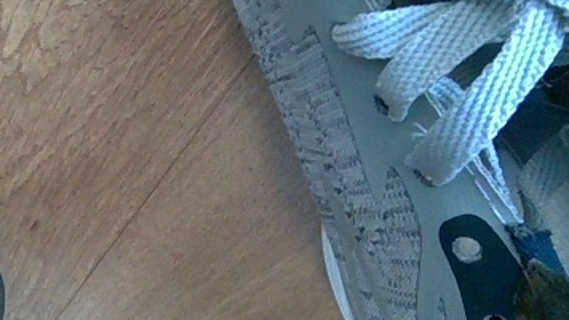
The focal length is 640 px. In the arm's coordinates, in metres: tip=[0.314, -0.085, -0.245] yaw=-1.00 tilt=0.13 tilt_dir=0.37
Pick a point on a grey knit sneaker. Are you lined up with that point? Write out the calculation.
Grey knit sneaker: at (360, 71)
Spot straight below the gripper: (215, 80)
Offset right in the picture: about 0.016 m
Offset up in the picture: about 0.031 m
Picture right, in the arm's axes = (cos(yaw), sin(yaw)) = (cos(-1.00), sin(-1.00)) = (0.540, -0.841)
Picture up, in the arm's axes = (-sin(yaw), cos(yaw)) = (0.841, 0.540)
Move = offset right * picture right + offset up * picture up = 0.016 * (0.540, -0.841) + 0.031 * (0.841, 0.540) = (0.035, 0.003) m
New position = tip + move = (0.314, -0.085) + (0.035, 0.003) = (0.349, -0.082) m
Length of the move = sqrt(0.035^2 + 0.003^2) = 0.035 m
Lined up (within 0.02 m)? 0.035 >= 0.02, so no
